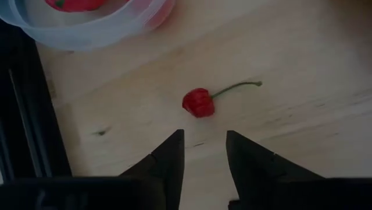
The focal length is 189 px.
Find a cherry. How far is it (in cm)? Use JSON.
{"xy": [198, 102], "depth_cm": 14.0}
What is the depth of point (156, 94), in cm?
16.7
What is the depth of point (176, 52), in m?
0.160
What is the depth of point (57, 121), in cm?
20.7
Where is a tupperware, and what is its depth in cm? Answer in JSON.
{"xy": [87, 35], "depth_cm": 13.8}
